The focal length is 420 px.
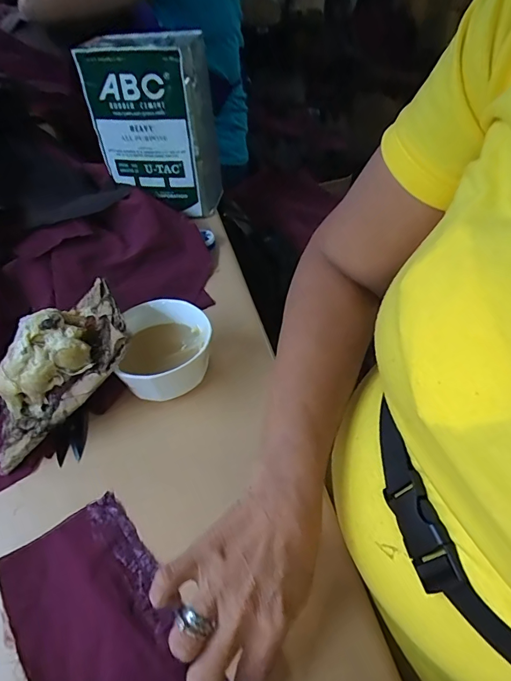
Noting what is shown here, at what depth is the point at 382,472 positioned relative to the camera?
0.858 feet

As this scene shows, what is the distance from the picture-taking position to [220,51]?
896mm

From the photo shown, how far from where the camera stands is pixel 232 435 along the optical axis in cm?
41.1

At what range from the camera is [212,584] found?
239 mm

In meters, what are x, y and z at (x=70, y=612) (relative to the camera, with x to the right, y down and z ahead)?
(-0.128, 0.188, 0.289)

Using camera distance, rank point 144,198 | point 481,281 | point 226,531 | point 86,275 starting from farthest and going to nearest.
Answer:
point 144,198, point 86,275, point 226,531, point 481,281

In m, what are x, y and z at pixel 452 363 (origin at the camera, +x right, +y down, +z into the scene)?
(0.085, 0.010, 0.181)

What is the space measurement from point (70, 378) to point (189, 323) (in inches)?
5.00

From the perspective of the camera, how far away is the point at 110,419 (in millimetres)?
402

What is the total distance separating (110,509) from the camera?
342 mm

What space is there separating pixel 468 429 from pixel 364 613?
0.597 feet

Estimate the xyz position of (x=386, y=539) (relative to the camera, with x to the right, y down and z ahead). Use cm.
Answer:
(7.7, 11.7, 24.8)

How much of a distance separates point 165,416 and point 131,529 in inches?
4.23

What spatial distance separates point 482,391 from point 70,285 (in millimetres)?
468

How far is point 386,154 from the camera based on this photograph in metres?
0.26

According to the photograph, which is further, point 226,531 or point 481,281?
point 226,531

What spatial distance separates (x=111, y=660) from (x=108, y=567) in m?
0.06

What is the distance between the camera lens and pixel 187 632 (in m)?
0.22

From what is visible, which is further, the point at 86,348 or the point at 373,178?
the point at 86,348

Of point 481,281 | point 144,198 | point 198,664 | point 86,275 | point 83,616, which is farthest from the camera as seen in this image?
point 144,198

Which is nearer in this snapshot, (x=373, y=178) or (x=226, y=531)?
(x=226, y=531)

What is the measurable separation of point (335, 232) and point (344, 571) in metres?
0.25

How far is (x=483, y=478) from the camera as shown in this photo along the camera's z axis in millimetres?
171
